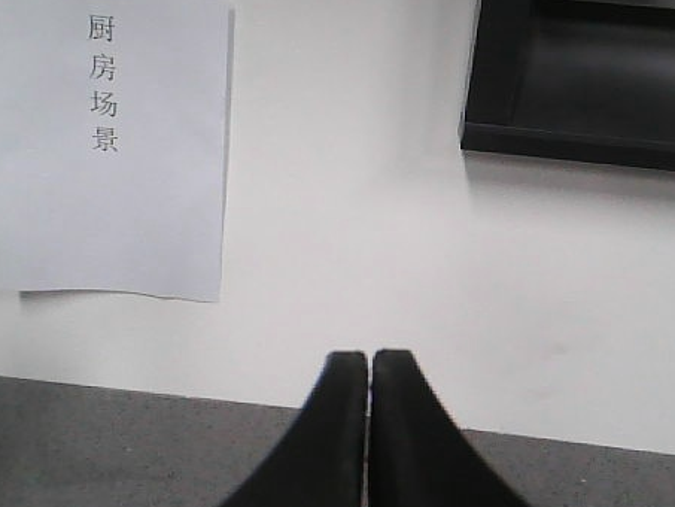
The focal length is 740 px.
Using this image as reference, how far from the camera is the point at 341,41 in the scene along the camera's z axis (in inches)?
24.71

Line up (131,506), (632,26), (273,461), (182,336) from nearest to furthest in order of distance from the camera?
1. (273,461)
2. (632,26)
3. (131,506)
4. (182,336)

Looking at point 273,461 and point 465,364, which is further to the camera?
point 465,364

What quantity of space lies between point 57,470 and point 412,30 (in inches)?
19.18

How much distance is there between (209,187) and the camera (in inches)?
27.25

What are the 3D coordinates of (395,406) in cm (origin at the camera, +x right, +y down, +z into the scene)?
(0.8, 2.0, 9.7)

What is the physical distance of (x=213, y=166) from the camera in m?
0.684

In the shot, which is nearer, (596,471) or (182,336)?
(596,471)

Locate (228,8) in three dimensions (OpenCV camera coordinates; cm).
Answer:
(-9.0, -20.6, 62.6)

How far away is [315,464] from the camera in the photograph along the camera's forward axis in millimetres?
84

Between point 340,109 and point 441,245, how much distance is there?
0.157m

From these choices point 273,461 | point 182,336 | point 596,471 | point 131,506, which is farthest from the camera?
point 182,336

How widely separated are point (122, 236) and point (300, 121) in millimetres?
204

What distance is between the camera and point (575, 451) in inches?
28.45

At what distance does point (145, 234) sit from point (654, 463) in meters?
0.531

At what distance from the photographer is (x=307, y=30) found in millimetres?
628

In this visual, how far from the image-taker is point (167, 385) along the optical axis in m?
0.781

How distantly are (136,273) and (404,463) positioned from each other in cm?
67.8

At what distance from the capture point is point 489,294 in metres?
0.697

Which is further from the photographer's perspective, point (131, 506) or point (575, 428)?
point (575, 428)

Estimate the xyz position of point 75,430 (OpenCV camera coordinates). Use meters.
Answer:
(-0.244, 0.166, 0.724)

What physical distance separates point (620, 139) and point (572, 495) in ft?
1.059

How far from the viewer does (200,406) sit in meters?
0.764
